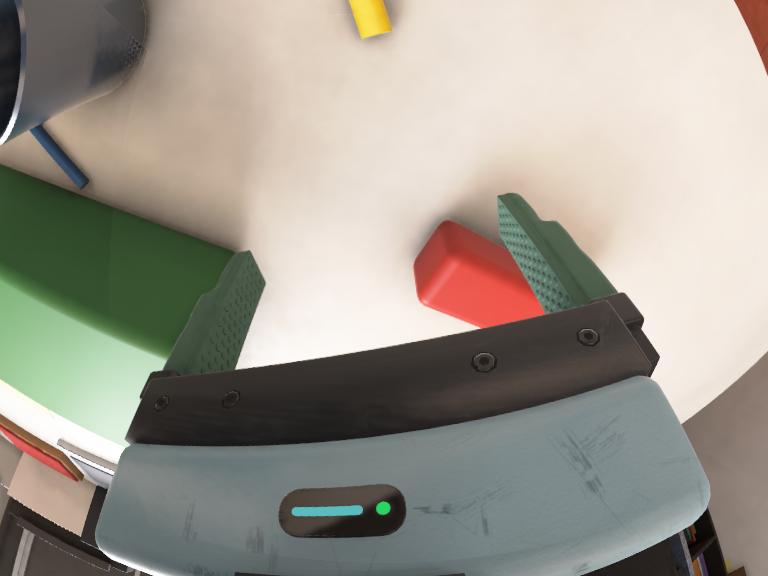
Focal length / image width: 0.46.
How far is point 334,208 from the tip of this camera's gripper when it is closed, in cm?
7.2

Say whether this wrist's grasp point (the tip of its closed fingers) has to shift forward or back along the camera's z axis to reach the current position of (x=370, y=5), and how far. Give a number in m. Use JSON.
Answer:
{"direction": "back", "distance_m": 0.025}

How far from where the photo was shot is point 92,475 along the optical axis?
2.015ft

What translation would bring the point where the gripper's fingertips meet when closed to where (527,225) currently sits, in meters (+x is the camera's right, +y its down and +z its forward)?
(0.055, -0.001, -0.036)

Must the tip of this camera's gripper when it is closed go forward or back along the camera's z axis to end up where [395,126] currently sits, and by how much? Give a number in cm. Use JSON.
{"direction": "forward", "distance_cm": 2.9}

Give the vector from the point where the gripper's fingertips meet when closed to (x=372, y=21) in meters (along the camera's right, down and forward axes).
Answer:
(-0.001, -0.104, -0.020)

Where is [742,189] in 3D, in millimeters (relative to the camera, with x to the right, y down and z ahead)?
(323, -89, 187)

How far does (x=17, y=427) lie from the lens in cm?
54.9

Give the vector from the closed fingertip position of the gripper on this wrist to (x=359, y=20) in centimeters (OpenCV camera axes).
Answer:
(-0.7, -10.7, -1.8)

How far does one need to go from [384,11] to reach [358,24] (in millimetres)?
14

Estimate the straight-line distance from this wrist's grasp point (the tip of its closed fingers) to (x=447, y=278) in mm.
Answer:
59

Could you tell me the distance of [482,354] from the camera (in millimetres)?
60

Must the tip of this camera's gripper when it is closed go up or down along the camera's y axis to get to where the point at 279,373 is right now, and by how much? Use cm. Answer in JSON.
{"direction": "down", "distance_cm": 3.8}

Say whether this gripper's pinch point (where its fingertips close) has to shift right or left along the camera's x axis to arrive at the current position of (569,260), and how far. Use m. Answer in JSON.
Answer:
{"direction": "right", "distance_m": 0.060}

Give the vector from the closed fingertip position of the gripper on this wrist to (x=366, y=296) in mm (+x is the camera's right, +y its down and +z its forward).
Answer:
(-8, 27, 107)

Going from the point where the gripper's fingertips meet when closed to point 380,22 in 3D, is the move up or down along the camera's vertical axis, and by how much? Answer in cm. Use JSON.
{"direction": "up", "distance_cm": 10.4}

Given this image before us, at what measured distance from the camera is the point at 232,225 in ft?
0.713

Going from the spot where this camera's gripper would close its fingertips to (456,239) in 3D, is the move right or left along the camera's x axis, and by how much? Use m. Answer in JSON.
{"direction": "right", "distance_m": 0.045}

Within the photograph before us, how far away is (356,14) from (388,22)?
0.63 inches

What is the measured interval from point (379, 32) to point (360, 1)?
0.019 m
